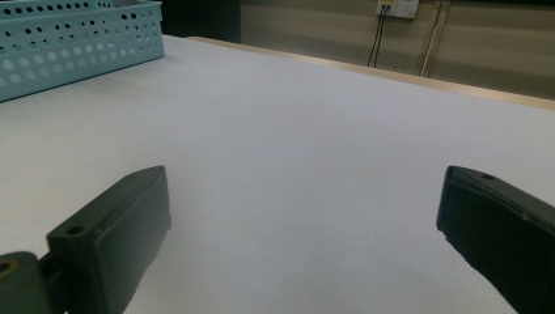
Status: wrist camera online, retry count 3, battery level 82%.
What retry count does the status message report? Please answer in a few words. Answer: A retry count of 3.
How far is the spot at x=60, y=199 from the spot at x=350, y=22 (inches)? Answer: 57.1
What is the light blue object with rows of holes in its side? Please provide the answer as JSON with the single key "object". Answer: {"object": "basket"}
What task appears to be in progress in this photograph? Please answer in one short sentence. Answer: No specific task is evident, as the gripper is merely positioned over an empty area of the table.
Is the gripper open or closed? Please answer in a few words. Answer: The gripper is open.
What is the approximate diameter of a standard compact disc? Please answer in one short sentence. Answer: A standard compact disc is approximately 12 centimetres in diameter.
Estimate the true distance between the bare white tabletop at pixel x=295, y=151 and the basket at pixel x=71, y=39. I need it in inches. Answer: 12.8
